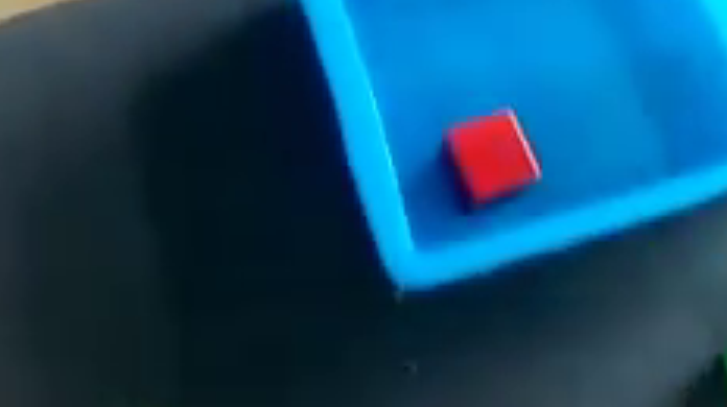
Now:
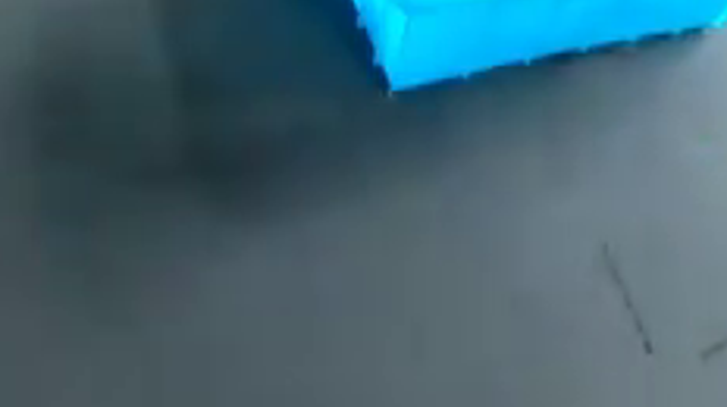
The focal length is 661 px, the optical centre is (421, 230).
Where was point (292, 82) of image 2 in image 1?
[294, 276]
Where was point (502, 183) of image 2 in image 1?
[514, 398]
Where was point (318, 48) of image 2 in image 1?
[322, 230]
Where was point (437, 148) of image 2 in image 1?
[447, 359]
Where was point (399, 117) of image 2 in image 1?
[408, 321]
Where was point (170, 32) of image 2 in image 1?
[162, 204]
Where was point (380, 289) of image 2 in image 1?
out of view
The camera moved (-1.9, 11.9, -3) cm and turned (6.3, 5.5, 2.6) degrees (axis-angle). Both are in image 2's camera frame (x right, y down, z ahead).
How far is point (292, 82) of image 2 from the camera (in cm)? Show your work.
Match in image 1: (294, 276)
Lens distortion: small
Corrected for the turn = (294, 276) rotated by (-6.3, -5.5, -2.6) degrees = (228, 359)
Shift in y = 359 - 82 = 277 px
Pixels from centre = 359 - 230 = 129 px
Depth = (focal length * move down - pixels from centre * move ahead) / shift = (661 * 11.9 - 129 * (-3)) / 277 = (7865.9 - (-387)) / 277 = 8252.9 / 277 = 29.8 cm
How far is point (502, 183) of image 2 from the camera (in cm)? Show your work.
Match in image 1: (514, 398)
Lens distortion: small
Corrected for the turn = (514, 398) rotated by (-6.3, -5.5, -2.6) degrees = (461, 473)
Shift in y = 473 - 183 = 290 px
Pixels from centre = 473 - 230 = 243 px
Depth = (focal length * move down - pixels from centre * move ahead) / shift = (661 * 11.9 - 243 * (-3)) / 290 = (7865.9 - (-729)) / 290 = 8594.9 / 290 = 29.6 cm
